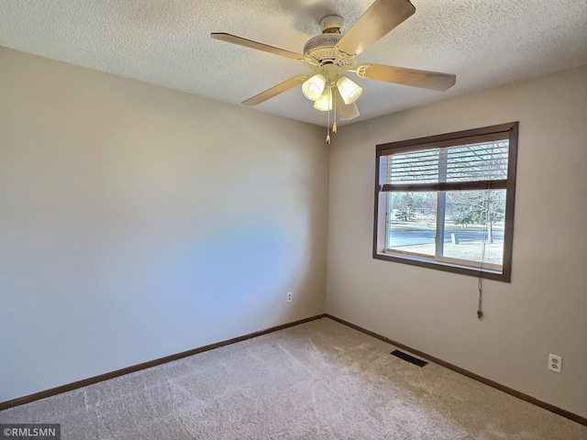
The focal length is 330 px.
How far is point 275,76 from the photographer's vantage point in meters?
2.38

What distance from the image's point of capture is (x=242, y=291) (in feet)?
10.7

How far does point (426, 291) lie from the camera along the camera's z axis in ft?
9.78

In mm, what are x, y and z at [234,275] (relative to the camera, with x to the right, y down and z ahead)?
(-579, 543, 3186)

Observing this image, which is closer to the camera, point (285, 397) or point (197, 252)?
point (285, 397)

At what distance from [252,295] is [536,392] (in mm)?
2416

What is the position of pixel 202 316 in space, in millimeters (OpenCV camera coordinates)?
(-843, 893, 3006)

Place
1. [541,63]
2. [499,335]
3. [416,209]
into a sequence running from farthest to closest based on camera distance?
[416,209], [499,335], [541,63]

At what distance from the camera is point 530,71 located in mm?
2215

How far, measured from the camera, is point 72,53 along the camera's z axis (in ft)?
6.93

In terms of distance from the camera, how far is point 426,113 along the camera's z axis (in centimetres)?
297

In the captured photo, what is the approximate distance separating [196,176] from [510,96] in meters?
2.58

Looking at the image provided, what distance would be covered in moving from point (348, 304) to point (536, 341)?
180 centimetres

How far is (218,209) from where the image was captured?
120 inches

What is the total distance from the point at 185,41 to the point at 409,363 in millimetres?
2992

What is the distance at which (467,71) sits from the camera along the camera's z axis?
2240mm

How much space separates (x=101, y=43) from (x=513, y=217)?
9.92ft

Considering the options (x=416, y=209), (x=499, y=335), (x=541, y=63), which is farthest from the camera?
(x=416, y=209)

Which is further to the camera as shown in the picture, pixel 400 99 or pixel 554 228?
pixel 400 99

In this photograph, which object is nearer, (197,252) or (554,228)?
(554,228)

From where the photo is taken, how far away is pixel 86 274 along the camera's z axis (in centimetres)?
239

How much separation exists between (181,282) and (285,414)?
54.6 inches

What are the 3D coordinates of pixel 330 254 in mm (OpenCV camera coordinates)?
(450, 417, 3945)
